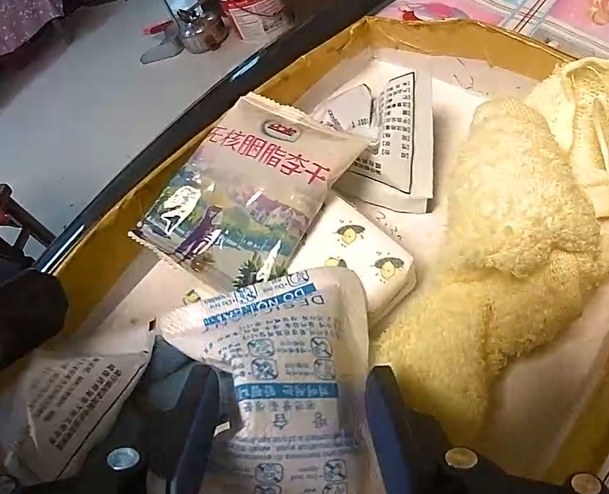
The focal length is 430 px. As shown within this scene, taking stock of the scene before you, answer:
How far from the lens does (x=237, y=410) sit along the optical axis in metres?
0.105

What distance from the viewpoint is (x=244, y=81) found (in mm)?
273

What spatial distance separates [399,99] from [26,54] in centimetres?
389.5

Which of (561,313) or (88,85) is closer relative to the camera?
(561,313)

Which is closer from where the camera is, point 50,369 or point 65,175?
point 50,369

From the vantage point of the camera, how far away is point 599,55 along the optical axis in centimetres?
20.6

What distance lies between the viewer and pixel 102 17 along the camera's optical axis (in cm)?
284.1

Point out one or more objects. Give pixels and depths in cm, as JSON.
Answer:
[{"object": "snack pouch", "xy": [255, 190], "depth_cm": 16.2}, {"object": "white packet", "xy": [395, 141], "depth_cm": 17.0}, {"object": "white desiccant bag", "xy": [297, 372], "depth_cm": 10.9}]

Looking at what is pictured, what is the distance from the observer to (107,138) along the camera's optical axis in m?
1.740

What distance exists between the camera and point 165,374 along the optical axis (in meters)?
0.141

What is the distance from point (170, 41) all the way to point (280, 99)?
2.172m

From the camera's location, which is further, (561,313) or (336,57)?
(336,57)

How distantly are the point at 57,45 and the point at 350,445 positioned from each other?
3.835 metres

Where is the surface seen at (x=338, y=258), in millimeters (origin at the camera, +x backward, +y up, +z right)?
(-149, -4, 12)

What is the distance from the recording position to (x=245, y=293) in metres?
0.123

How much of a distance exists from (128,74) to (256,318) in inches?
91.11

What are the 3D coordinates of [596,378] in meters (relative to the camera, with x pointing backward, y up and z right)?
(-0.121, -0.044, 0.102)

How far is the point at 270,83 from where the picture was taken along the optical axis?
0.201m
